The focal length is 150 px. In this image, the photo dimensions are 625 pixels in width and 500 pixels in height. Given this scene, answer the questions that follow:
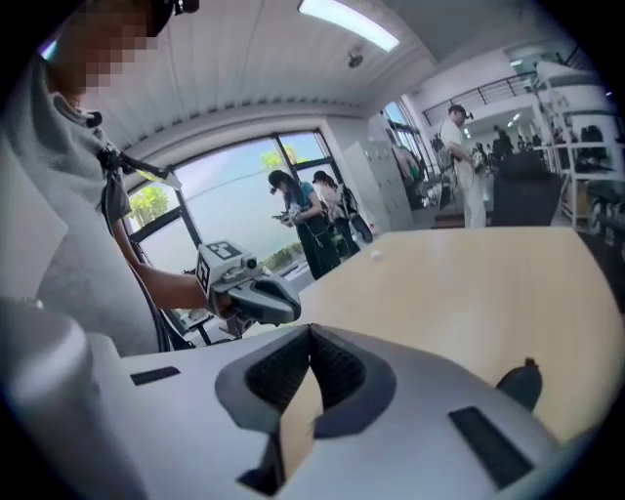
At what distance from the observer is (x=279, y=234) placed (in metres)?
2.30

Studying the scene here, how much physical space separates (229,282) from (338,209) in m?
1.89

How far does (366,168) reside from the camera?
81.81 inches

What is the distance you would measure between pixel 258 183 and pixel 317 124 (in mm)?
1595

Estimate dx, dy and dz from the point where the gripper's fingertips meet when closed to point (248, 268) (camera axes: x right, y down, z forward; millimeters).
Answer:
(-101, -26, 139)

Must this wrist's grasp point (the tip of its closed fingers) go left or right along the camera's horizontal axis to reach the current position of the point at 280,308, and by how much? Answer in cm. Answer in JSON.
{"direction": "left", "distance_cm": 3.2}

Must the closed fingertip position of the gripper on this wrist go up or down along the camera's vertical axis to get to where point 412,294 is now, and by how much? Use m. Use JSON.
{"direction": "down", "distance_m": 0.065}

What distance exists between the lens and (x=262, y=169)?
6.836 feet

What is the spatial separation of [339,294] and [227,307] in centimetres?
39.7

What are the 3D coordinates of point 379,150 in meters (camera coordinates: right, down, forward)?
(1.169, -1.743, 2.103)

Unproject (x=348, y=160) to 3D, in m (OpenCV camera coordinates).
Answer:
(0.640, -1.586, 2.264)

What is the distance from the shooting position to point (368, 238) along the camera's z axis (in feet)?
6.75

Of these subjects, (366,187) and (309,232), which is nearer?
(309,232)

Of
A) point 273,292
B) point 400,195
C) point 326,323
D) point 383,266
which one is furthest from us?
point 400,195

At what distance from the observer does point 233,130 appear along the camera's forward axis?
1.51 metres

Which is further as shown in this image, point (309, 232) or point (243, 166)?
point (243, 166)

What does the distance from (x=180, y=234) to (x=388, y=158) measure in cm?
349.8

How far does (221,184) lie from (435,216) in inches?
148.28

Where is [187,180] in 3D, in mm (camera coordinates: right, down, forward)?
(-1738, -1030, 1614)

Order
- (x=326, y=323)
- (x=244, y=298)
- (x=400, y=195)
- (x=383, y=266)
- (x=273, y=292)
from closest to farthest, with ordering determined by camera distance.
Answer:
(x=244, y=298) < (x=273, y=292) < (x=326, y=323) < (x=383, y=266) < (x=400, y=195)

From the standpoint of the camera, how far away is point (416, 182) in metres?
2.78

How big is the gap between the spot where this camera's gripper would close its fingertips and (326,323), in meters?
0.35

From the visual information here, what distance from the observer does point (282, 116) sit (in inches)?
69.08

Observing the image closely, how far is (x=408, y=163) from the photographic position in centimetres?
263.8

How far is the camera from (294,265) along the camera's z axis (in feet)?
7.92

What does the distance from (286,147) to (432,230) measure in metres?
2.53

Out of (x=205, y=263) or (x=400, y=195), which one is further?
(x=400, y=195)
